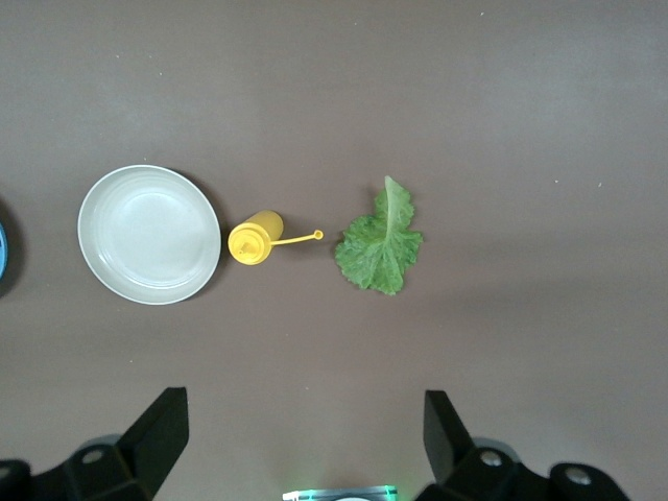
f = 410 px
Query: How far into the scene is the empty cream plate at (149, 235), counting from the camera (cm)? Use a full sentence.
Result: From where the picture was taken, the empty cream plate at (149, 235) is about 57.9 cm away.
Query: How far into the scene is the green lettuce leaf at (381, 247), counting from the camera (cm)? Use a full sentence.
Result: From where the picture was taken, the green lettuce leaf at (381, 247) is about 57.4 cm away.
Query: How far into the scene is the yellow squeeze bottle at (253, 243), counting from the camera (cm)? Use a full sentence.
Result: From where the picture was taken, the yellow squeeze bottle at (253, 243) is about 43.3 cm away.
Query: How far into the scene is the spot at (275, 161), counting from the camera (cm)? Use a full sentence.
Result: From where the picture was taken, the spot at (275, 161) is about 56.5 cm away.
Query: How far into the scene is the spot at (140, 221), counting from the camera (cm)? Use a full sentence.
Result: From where the picture was taken, the spot at (140, 221) is about 57.4 cm away.
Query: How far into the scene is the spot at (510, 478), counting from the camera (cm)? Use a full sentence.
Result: From where the picture was taken, the spot at (510, 478) is about 9.7 cm away.
